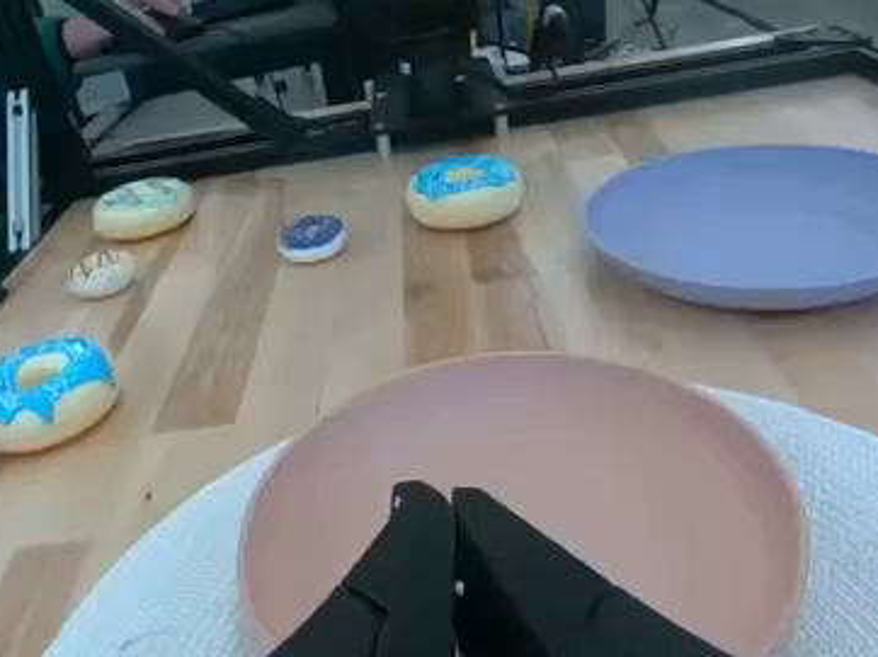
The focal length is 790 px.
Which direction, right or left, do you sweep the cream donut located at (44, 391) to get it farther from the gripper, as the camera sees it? left
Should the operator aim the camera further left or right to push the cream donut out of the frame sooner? right
